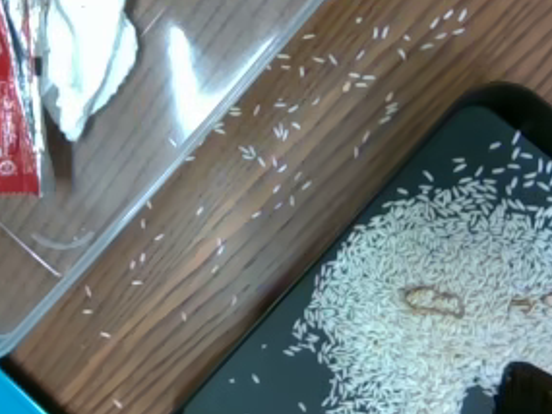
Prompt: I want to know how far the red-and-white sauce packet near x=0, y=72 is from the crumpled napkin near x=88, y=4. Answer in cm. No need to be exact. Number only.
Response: 6

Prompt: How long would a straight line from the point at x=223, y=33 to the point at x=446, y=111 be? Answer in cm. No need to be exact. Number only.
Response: 13

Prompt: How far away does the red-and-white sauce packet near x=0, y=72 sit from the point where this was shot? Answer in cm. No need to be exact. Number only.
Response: 31

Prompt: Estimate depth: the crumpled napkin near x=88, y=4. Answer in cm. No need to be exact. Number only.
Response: 32

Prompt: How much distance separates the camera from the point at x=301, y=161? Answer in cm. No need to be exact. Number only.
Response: 35

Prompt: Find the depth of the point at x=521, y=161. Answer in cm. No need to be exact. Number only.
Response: 34

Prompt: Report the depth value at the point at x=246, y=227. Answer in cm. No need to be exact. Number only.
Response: 35

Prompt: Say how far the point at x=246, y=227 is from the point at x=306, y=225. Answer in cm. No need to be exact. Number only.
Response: 3

